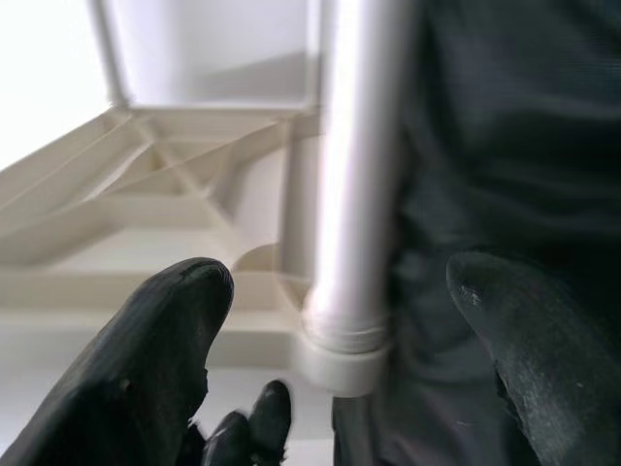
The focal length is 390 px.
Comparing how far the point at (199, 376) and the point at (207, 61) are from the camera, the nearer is the point at (199, 376).
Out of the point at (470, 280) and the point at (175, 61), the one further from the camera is the point at (175, 61).
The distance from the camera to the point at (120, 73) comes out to 776 millimeters.
